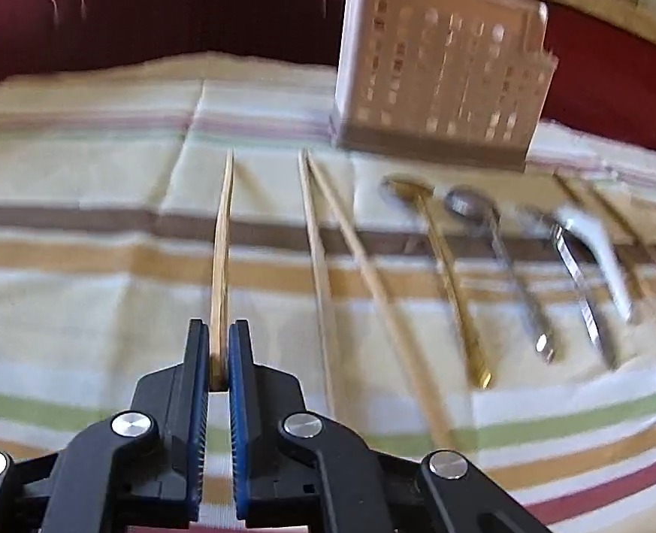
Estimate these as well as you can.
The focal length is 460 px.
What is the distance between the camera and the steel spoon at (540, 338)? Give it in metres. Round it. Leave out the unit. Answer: 0.24
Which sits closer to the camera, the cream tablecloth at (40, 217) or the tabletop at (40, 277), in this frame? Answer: tabletop
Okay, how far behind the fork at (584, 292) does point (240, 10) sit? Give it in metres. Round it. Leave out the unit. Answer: 0.61
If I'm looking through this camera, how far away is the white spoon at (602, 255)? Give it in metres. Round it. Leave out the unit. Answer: 0.29
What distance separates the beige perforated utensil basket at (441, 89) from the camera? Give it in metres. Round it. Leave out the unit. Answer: 0.33
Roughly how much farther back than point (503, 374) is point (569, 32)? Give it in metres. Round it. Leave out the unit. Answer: 0.41
